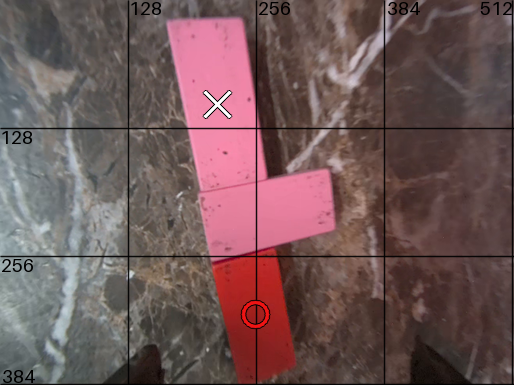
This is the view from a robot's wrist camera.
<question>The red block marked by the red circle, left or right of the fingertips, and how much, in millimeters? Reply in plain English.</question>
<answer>The left/right gap between the gripper fingers and the red block marked by the red circle measures 15 millimetres left.</answer>
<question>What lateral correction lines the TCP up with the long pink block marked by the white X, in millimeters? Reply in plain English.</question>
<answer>To line the gripper up with the long pink block marked by the white X, it needs to move 28 millimetres left.</answer>
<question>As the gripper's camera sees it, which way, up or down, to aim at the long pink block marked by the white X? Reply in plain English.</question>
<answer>To point right at the long pink block marked by the white X, the image-frame shift for the gripper is up.</answer>
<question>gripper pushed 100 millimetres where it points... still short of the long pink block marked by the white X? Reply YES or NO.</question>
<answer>NO.</answer>
